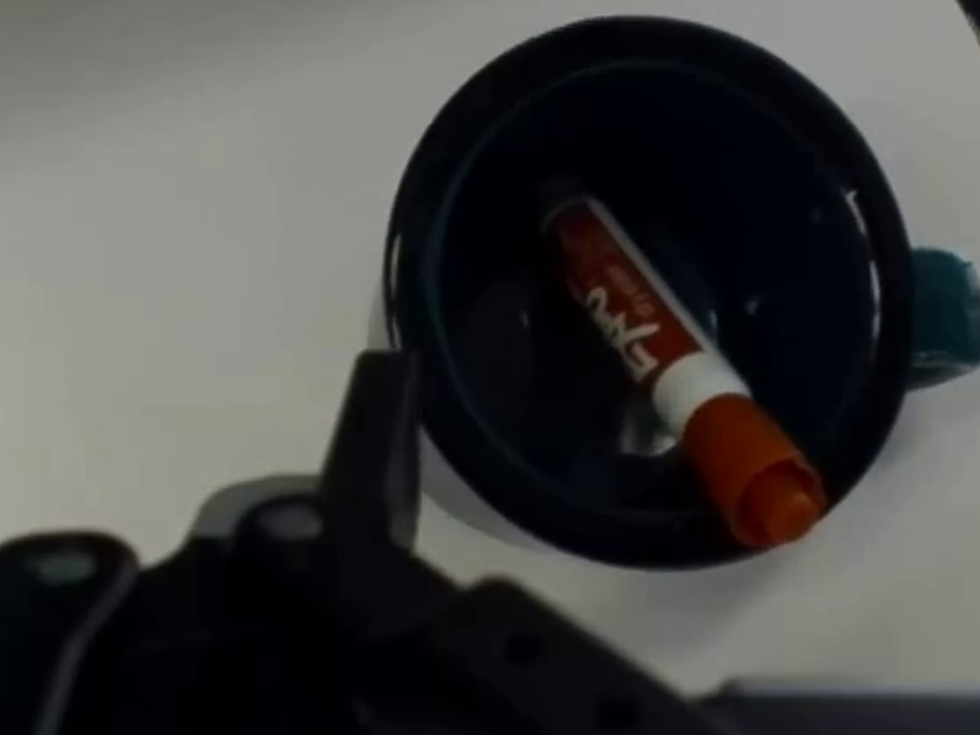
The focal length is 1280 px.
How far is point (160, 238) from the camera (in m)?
0.314
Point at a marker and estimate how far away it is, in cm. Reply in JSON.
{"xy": [758, 480], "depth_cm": 23.8}
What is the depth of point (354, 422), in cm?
13.6
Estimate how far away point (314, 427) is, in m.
0.310
